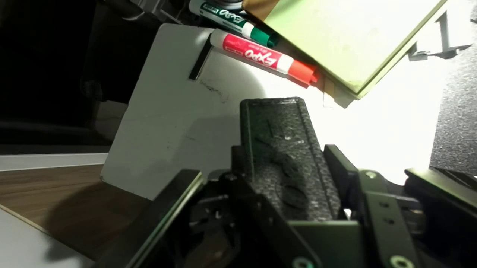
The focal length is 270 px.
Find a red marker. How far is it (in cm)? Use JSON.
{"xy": [226, 41], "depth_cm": 27.9}
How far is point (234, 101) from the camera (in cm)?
28.0
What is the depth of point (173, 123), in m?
0.298
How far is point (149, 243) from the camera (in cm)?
8.2
